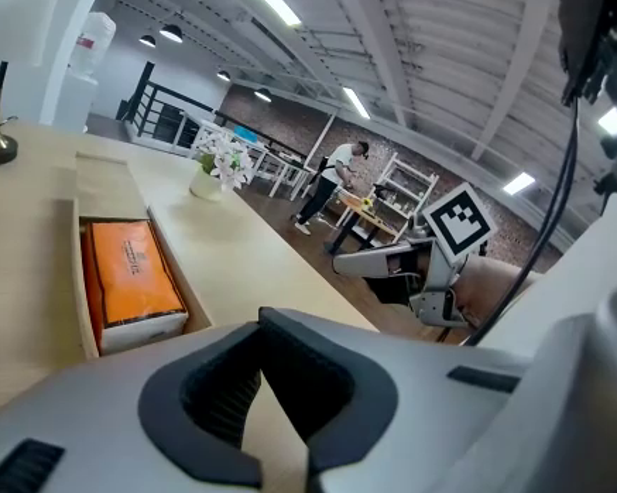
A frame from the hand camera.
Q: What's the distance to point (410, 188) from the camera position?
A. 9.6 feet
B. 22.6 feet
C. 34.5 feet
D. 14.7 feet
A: D. 14.7 feet
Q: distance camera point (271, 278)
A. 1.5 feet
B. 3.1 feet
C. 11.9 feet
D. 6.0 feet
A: A. 1.5 feet
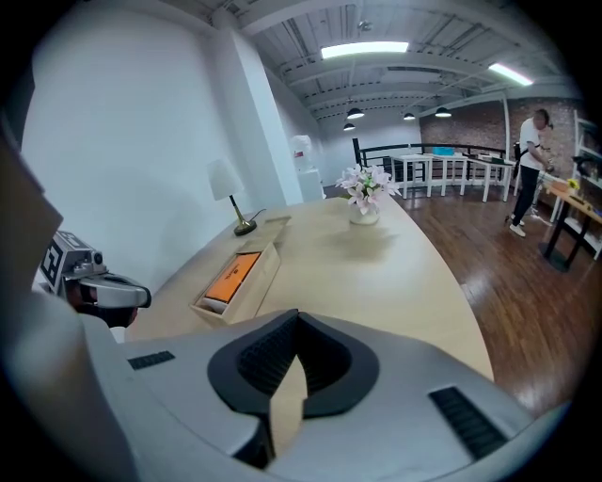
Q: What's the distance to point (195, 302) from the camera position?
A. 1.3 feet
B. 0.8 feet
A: B. 0.8 feet
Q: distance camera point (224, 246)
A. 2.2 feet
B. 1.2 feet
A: A. 2.2 feet
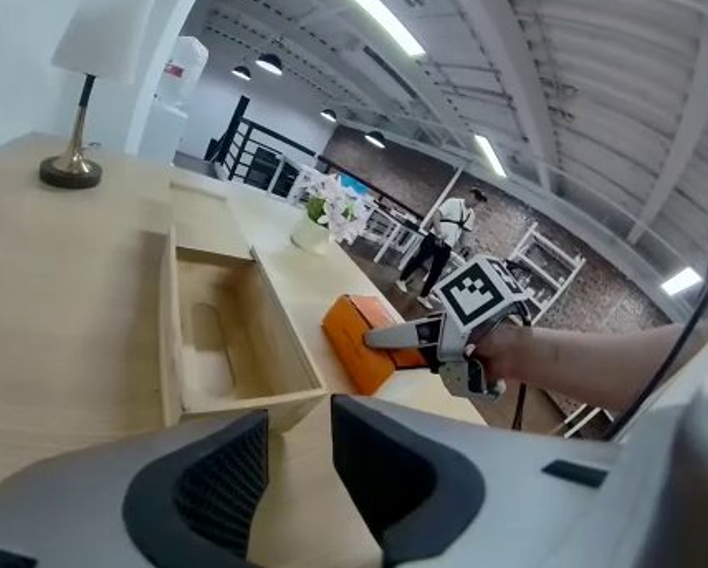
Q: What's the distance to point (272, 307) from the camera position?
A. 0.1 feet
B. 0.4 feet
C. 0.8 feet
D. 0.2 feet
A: C. 0.8 feet
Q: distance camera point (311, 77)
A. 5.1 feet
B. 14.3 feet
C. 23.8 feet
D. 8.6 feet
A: B. 14.3 feet
